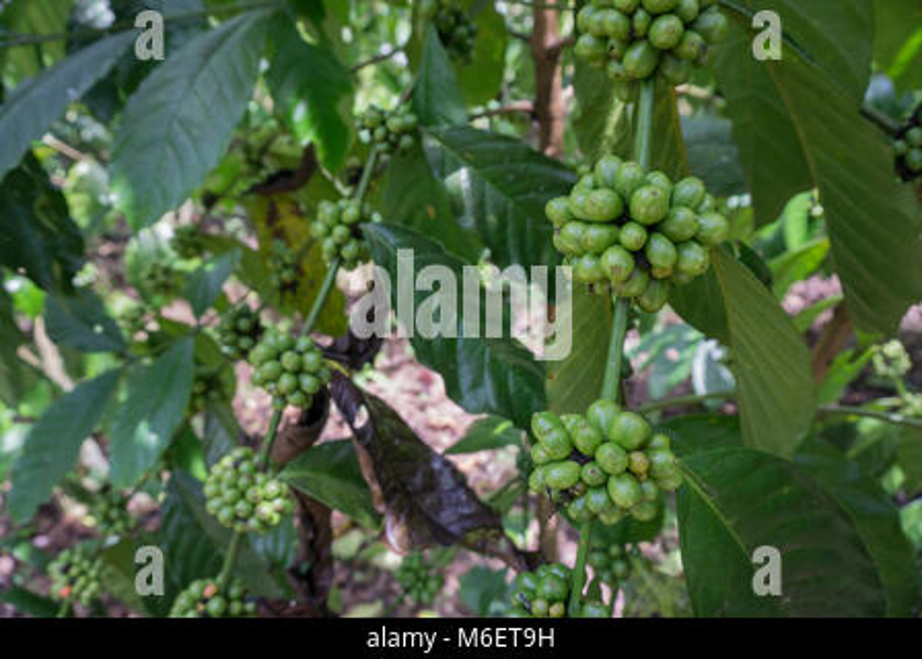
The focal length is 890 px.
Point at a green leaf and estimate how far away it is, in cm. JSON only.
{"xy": [186, 118], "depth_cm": 45.0}
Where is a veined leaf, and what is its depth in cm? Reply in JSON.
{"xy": [462, 353], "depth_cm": 42.2}
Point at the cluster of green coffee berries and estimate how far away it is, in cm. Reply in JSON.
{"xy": [636, 231], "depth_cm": 30.2}
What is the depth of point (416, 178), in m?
0.51
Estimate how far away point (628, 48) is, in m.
0.33
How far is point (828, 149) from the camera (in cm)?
37.7
